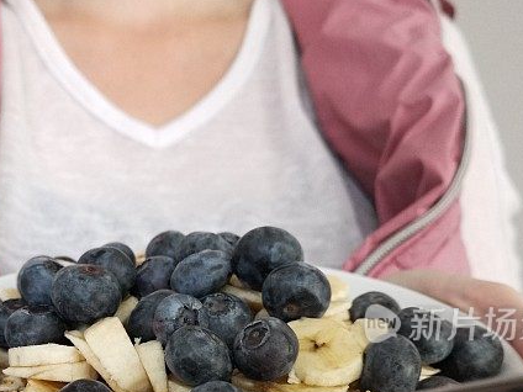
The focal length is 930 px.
**How far into the scene is the blueberry at (85, 292), counting from the camera? No need to be exact. Write numbers in words.**
Twenty-five centimetres.

**I'm curious how wide the blueberry at (85, 292) is. No need to be exact. Write numbers in words.**
Two centimetres.

**What's the distance from my viewpoint to the breakfast bowl of cereal at (205, 385)? No need to be exact. Write numbers in words.**
Twenty-two centimetres.

